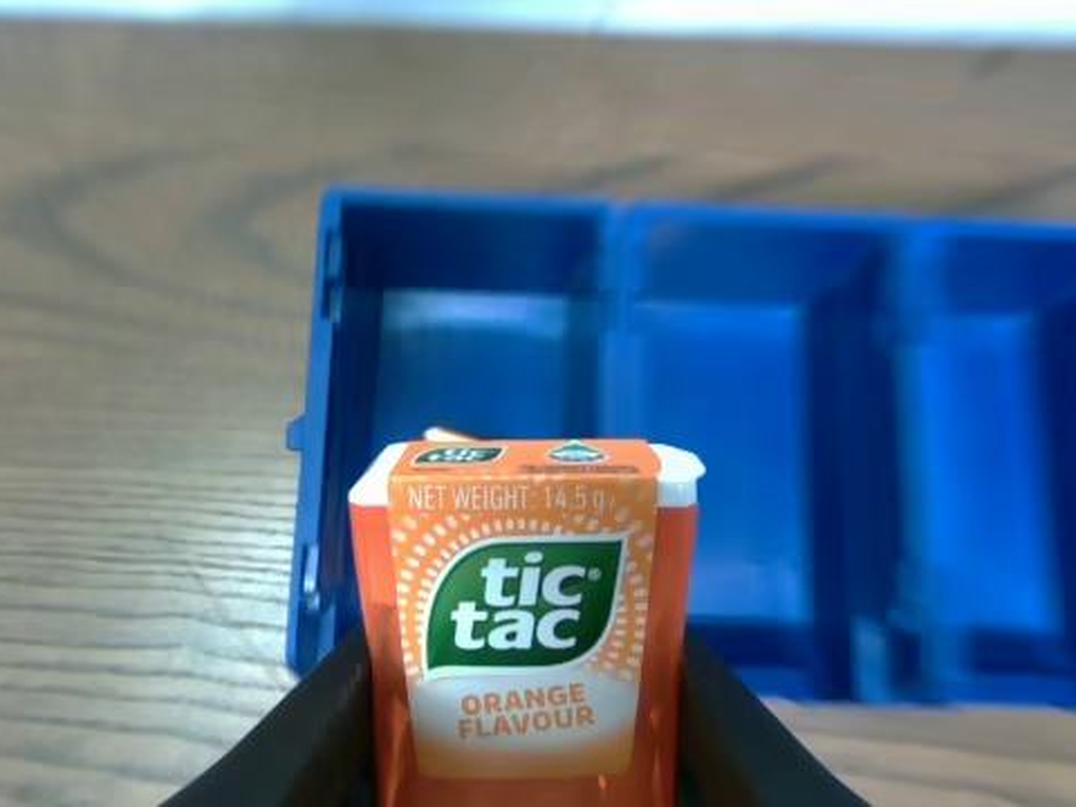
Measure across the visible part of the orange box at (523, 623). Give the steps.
Actual span ≈ 3.2 cm
Edge pixels: (366, 623), (682, 623)
Span in the image = 682 − 366 = 316 px
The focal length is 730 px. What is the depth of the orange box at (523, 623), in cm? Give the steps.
Depth = focal length × actual span ÷ span in the image = 730 × 3.2 ÷ 316 = 7.4 cm
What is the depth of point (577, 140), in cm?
33.3
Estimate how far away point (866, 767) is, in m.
0.29
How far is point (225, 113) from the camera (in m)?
0.33
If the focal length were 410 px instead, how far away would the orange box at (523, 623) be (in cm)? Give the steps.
Depth = focal length × actual span ÷ span in the image = 410 × 3.2 ÷ 316 = 4.2 cm
